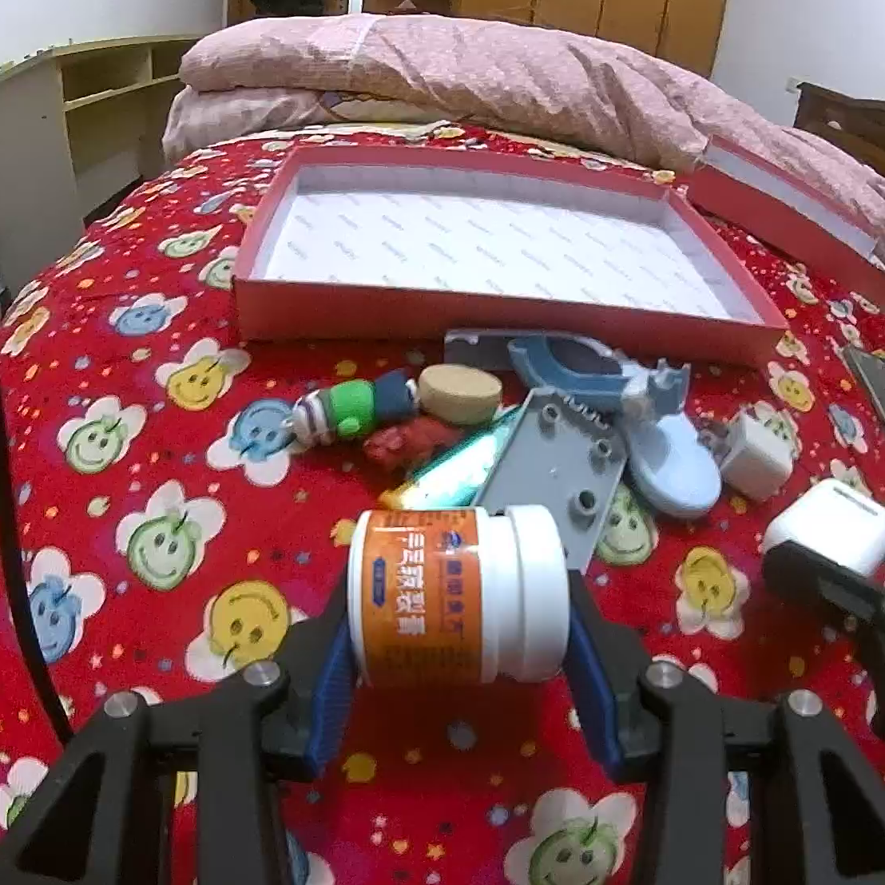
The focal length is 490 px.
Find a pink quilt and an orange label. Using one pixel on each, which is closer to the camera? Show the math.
Pink quilt: at (599, 94), depth ≈ 62.2 cm
Orange label: at (422, 570), depth ≈ 9.2 cm
Comparison: 9.2 < 62.2
Closer: orange label
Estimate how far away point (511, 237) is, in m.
0.278
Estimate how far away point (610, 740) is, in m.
0.065
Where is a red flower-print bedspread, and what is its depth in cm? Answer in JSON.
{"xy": [466, 819], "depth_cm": 10.8}
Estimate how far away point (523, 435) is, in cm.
17.1
